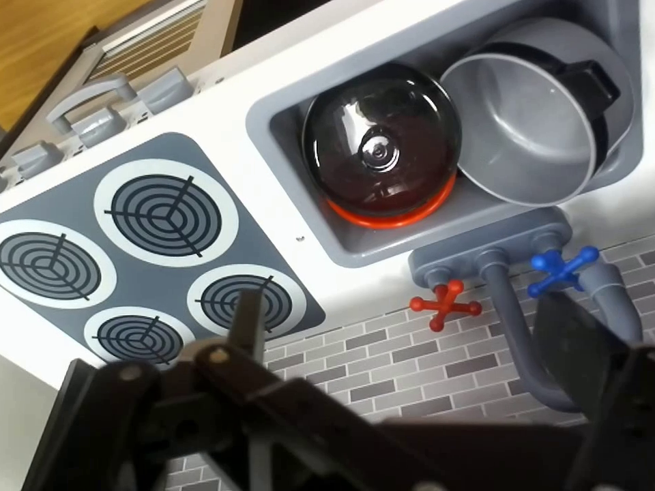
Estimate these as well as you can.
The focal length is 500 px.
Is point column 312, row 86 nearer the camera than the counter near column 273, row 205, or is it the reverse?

Point column 312, row 86.

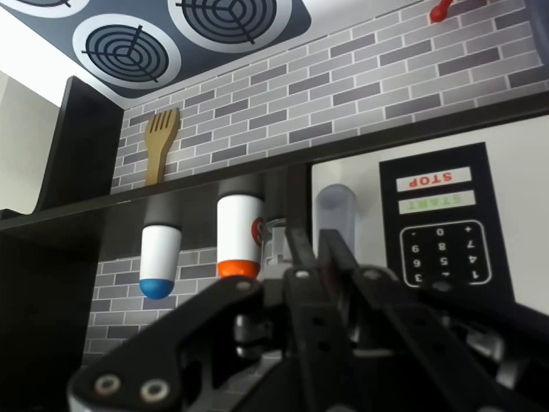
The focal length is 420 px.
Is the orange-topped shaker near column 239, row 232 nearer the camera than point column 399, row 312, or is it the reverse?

Point column 399, row 312.

